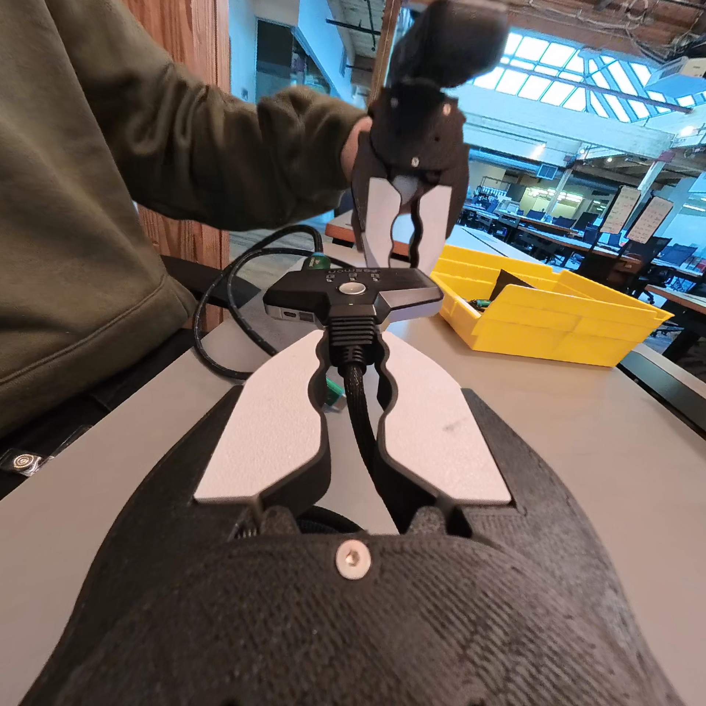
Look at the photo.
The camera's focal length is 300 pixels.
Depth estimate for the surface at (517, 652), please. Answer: 4 cm
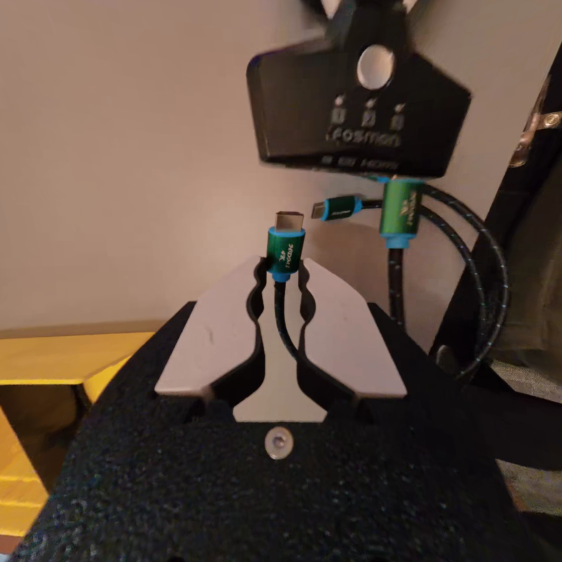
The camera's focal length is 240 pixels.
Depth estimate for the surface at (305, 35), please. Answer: 19 cm
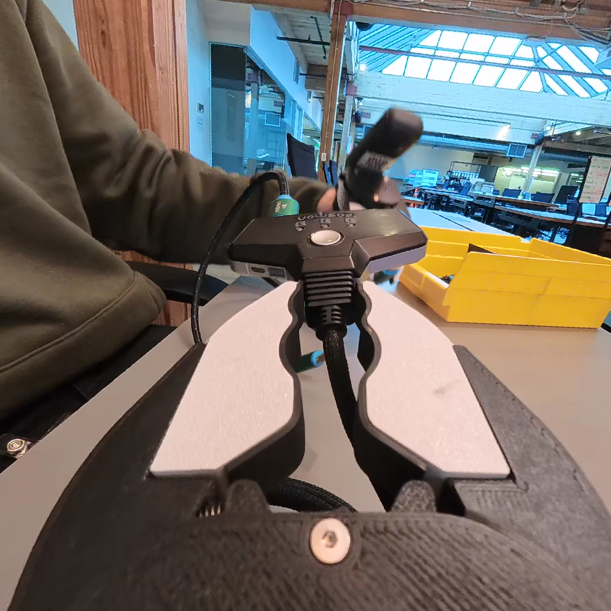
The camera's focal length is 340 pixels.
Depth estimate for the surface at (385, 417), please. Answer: 7 cm
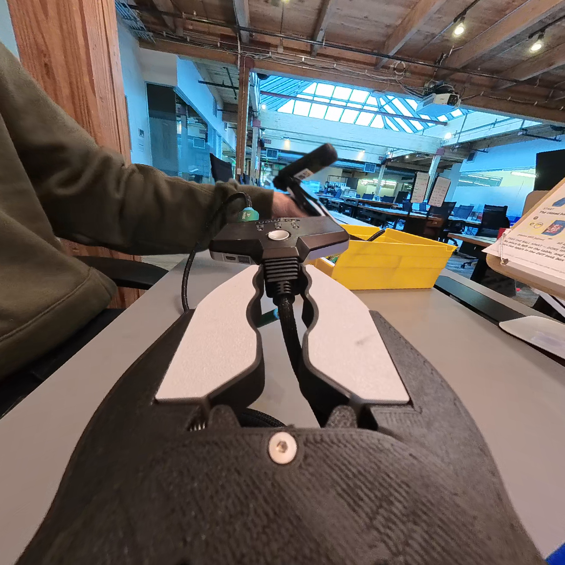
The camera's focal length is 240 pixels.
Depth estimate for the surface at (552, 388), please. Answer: 27 cm
